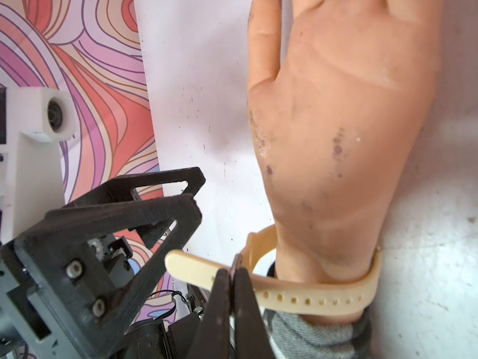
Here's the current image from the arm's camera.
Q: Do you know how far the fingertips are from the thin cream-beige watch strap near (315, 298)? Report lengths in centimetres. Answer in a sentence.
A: The thin cream-beige watch strap near (315, 298) lies roughly 3.4 centimetres from the fingertips.
